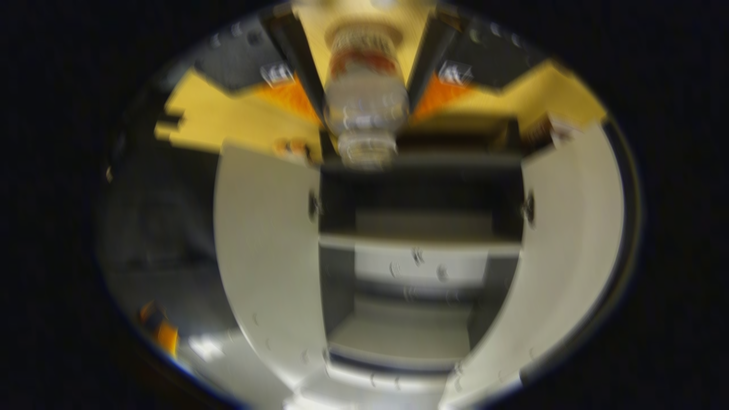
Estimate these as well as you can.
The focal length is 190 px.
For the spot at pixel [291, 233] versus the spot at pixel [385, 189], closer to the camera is the spot at pixel [291, 233].
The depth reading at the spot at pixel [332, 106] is 10 centimetres.
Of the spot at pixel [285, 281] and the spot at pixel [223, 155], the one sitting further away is the spot at pixel [285, 281].
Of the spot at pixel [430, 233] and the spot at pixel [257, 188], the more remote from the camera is the spot at pixel [430, 233].
